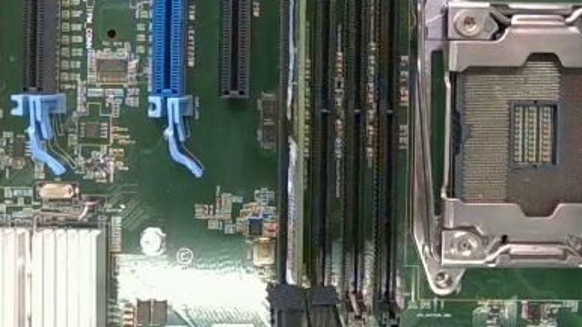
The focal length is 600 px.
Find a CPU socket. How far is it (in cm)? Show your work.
Pixel: (545, 152)
Edge pixels: (534, 266), (539, 4)
Apparent span = sqrt((539 - 534)^2 + (266 - 4)^2) = 262 px
Physical span: about 8.3 cm
Depth = focal length * physical span / apparent span = 600 * 8.3 / 262 = 19.0 cm
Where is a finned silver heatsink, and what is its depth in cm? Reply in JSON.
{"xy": [29, 288], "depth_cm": 18.1}
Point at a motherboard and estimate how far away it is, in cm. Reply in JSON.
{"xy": [201, 15], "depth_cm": 19.0}
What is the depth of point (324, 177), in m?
0.188
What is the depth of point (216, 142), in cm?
19.0
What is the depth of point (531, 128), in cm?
18.8
